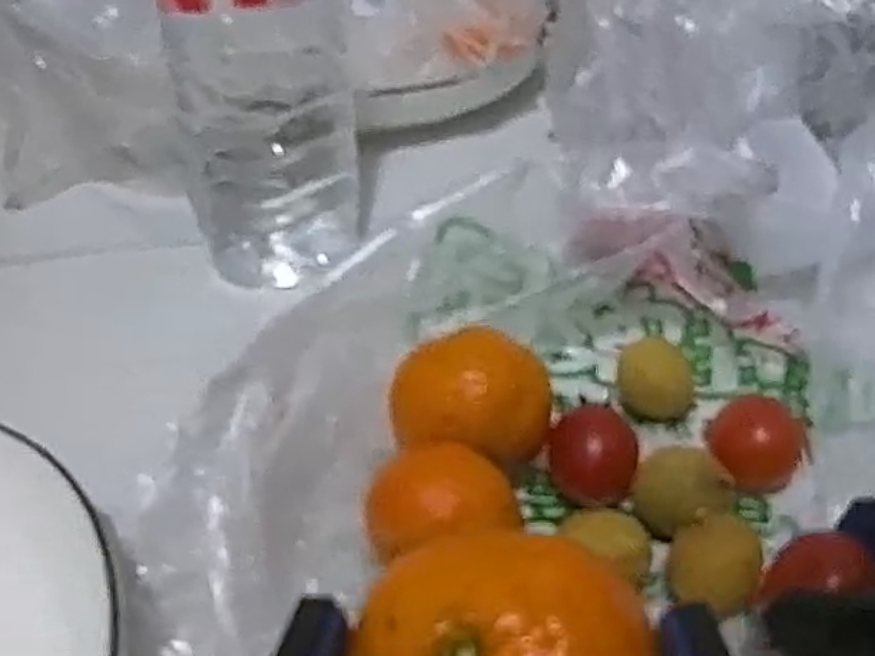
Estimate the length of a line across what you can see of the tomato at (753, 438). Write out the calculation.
Actual size ≈ 2.8 cm
Endpoints: (723, 408), (791, 476)
Size in pixels = sqrt((791 - 723)^2 + (476 - 408)^2) = 96 px
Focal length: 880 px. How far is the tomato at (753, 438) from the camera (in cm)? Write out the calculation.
Distance from the camera = focal length * actual size / size in pixels = 880 * 2.8 / 96 = 25.7 cm
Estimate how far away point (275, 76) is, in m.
0.269
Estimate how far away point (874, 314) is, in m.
0.302
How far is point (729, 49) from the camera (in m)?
0.276
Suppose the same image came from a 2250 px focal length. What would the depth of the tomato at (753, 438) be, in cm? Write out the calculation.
Distance from the camera = focal length * actual size / size in pixels = 2250 * 2.8 / 96 = 65.6 cm
